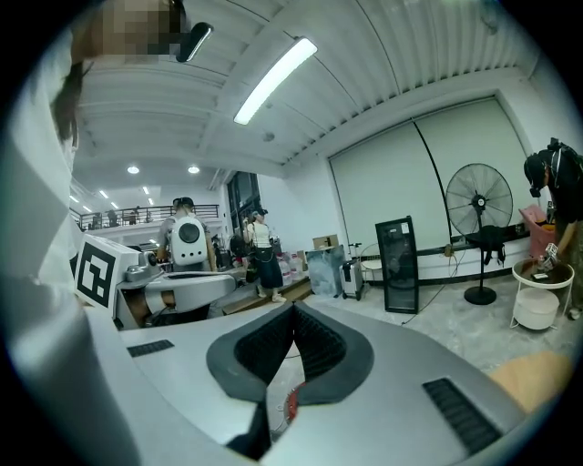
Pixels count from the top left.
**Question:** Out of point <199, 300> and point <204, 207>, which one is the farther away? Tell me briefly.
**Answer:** Point <204, 207> sits farther back.

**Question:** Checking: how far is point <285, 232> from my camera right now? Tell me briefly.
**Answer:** About 3.68 metres from the camera.

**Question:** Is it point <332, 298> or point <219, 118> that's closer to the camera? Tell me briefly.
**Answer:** Point <219, 118>, I think.

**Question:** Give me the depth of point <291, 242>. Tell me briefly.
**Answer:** The depth is 3.58 metres.

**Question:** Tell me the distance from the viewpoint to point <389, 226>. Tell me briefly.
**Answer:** That's 1.30 metres.

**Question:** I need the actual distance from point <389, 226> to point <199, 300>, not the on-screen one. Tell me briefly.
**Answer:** The distance is about 1.63 metres.

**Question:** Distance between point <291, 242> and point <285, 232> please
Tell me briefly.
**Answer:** roughly 0.32 metres

